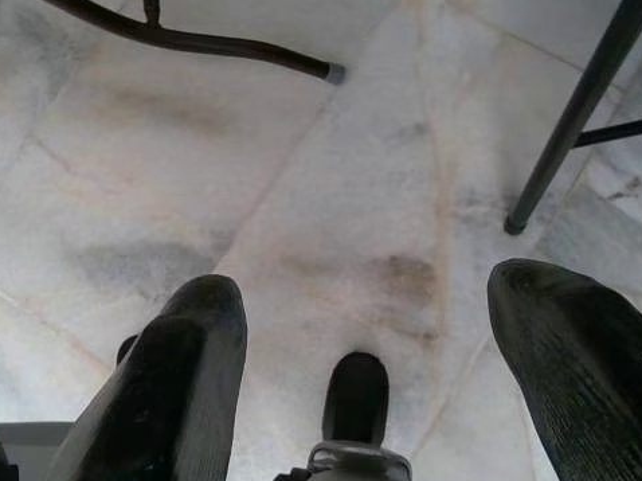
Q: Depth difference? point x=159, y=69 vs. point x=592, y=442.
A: Looks like 623 mm.
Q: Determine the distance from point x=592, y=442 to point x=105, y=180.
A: It comes to 685 mm.
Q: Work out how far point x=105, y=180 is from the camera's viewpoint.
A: Depth: 675 mm.
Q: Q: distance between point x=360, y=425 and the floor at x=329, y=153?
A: Best guess: 317 mm.
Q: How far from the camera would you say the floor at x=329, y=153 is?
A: The floor at x=329, y=153 sits about 667 mm away.
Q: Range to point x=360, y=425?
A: 597 mm.
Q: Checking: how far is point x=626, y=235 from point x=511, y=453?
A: They're about 286 mm apart.
